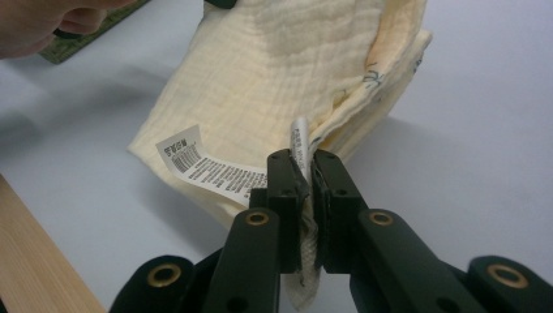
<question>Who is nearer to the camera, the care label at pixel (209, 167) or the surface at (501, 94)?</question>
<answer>Going with the care label at pixel (209, 167).</answer>
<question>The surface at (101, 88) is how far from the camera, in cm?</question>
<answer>Roughly 29.0cm.</answer>
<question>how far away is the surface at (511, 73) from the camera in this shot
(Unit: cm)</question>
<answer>20.3cm from the camera.</answer>
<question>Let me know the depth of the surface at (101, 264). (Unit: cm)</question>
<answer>Somewhere near 18.4cm.</answer>
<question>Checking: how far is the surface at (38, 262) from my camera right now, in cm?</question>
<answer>I'd say 20.6cm.</answer>
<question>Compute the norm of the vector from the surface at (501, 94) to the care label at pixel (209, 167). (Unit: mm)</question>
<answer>That's roughly 204mm.</answer>
